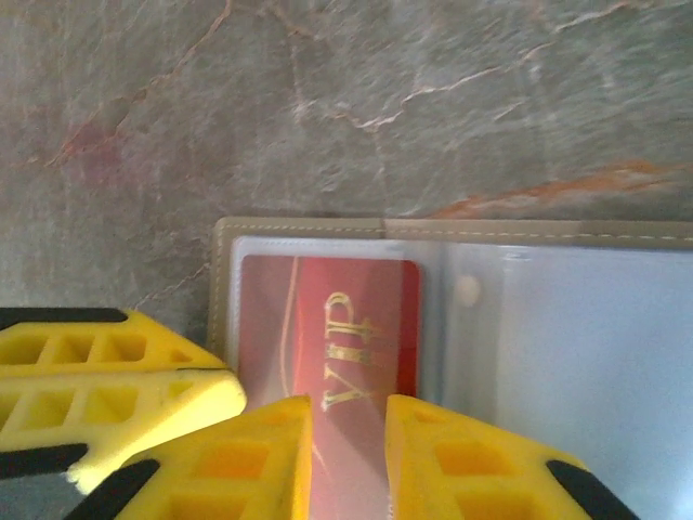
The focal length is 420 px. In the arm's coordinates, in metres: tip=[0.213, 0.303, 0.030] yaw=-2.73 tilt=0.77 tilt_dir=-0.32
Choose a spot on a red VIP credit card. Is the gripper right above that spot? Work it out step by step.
Red VIP credit card: at (347, 314)
Going straight down, the gripper lands at: (375, 405)
Error right in the picture ≈ -0.009 m
Error up in the picture ≈ 0.020 m
Picture right, in the arm's axes = (cos(yaw), sin(yaw)) = (cos(-2.73), sin(-2.73)) = (-0.916, -0.400)
Picture up, in the arm's axes = (-sin(yaw), cos(yaw)) = (0.400, -0.916)
Move = error right × picture right + error up × picture up = -0.009 × (-0.916, -0.400) + 0.020 × (0.400, -0.916) = (0.016, -0.015) m
Goal = tip + move = (0.213, 0.303) + (0.016, -0.015) = (0.229, 0.288) m
Distance to move = √(0.016² + (-0.015)²) = 0.022 m
Lined up (within 0.02 m)? 0.022 ≥ 0.02, so no
